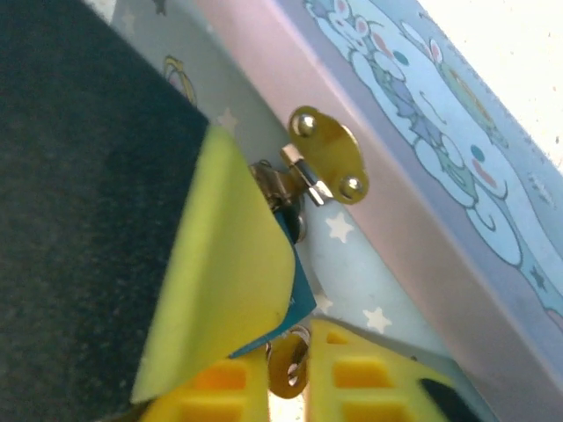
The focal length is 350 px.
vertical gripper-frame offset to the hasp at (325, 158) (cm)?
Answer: 5.3 centimeters up.
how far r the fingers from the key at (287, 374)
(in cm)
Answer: ~1.0 centimeters.
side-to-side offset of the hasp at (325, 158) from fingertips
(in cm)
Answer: 0.7 centimeters right.
